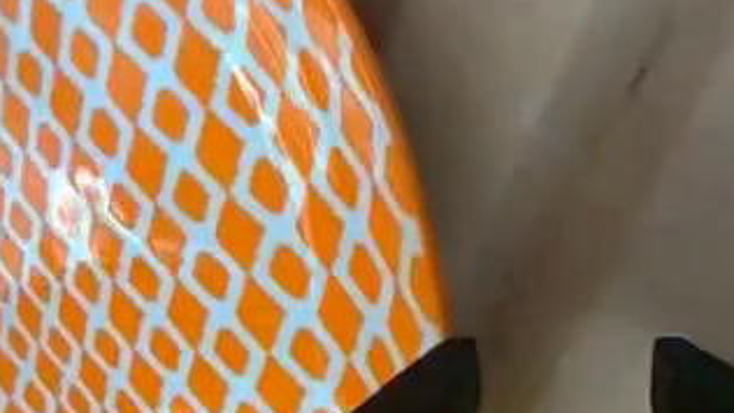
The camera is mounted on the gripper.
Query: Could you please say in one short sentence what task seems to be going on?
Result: The gripper seems to be reaching for the edge of a shiny patterned object.
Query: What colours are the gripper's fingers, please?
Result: Black
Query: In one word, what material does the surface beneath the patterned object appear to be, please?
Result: Wood
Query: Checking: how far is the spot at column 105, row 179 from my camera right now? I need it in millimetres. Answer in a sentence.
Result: The camera is 152 millimetres from the spot at column 105, row 179.
